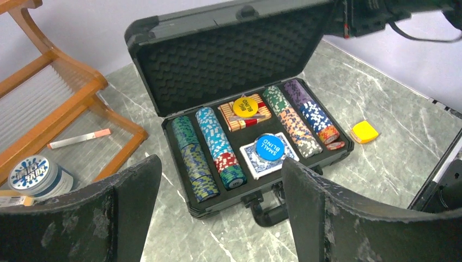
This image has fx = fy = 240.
Q: Looking at this frame, how far are the fingertips from the open case at 229,60? Give it in cm. Roughly is fine. Say it as you would aloud.
A: twenty-nine centimetres
